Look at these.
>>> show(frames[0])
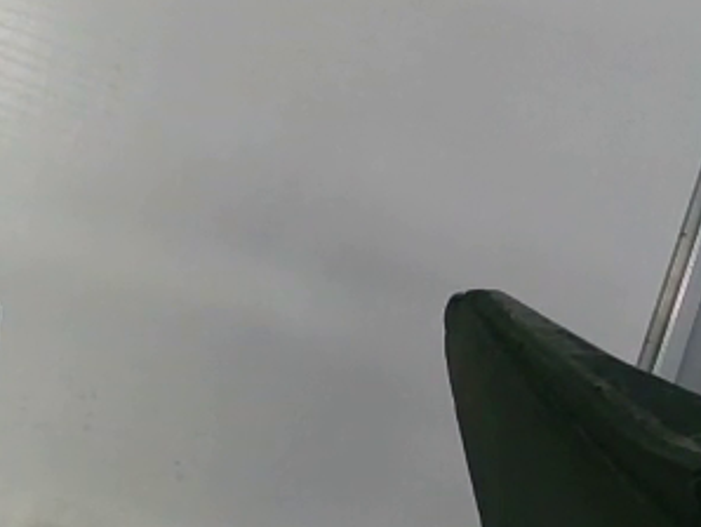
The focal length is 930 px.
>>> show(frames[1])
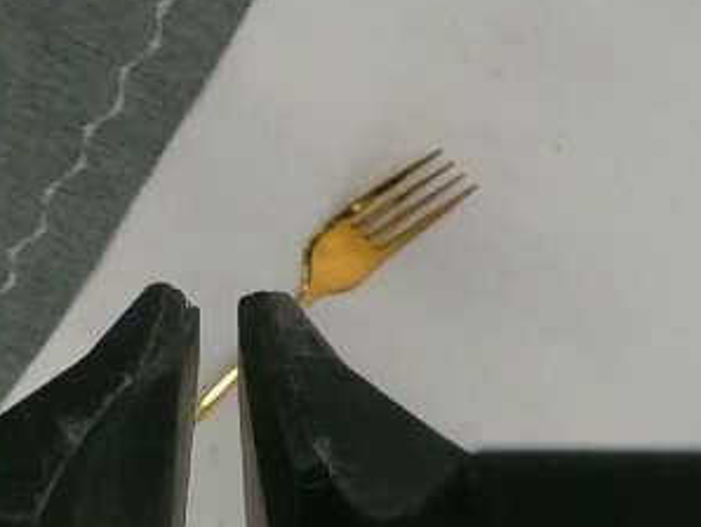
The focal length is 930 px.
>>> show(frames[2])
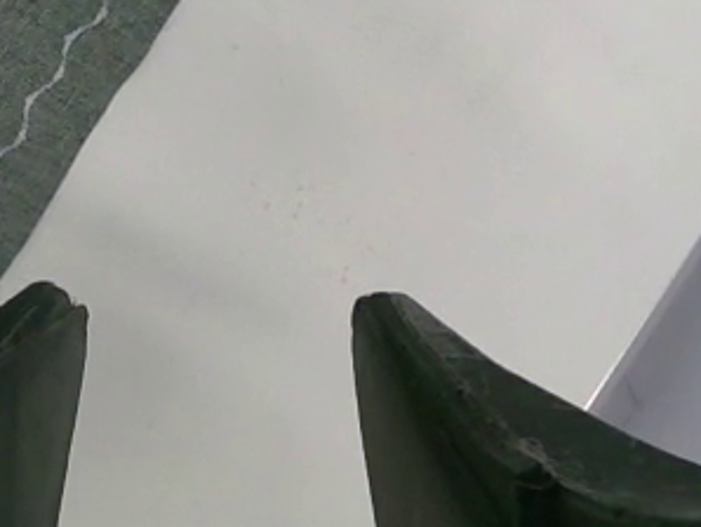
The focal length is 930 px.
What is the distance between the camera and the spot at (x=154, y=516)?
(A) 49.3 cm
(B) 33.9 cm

B

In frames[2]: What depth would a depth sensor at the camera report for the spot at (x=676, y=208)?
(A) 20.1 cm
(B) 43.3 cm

B

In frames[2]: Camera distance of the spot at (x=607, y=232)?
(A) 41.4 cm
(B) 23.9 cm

A

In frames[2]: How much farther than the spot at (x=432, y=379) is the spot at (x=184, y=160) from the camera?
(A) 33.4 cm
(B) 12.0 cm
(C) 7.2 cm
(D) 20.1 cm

D

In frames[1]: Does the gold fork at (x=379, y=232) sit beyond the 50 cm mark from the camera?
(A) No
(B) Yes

A

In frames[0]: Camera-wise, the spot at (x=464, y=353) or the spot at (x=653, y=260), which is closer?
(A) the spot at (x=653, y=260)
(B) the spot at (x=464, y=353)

B

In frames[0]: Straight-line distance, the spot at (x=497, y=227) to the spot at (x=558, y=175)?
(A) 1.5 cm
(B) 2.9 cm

B

